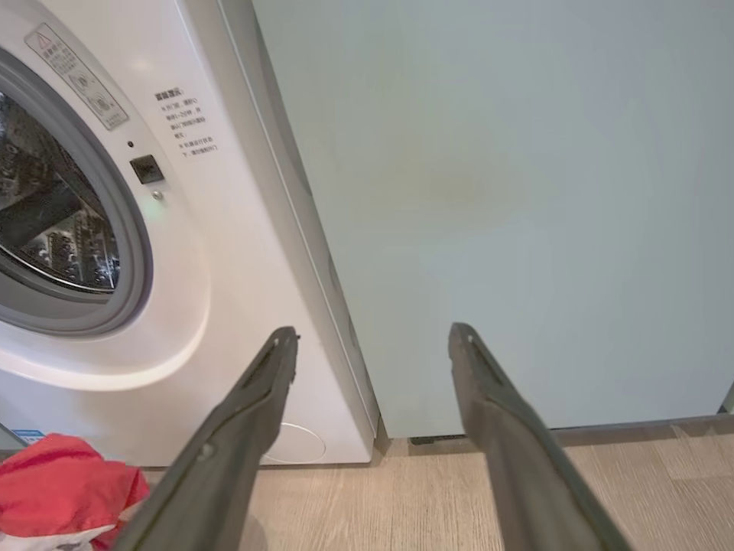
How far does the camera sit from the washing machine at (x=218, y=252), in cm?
33.6
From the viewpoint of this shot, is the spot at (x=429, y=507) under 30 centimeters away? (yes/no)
no
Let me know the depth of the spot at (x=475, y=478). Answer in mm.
515
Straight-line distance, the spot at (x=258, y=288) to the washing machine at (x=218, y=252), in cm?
4.9
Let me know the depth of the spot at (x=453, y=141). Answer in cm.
27.2
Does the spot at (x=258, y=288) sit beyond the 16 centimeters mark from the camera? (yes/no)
yes
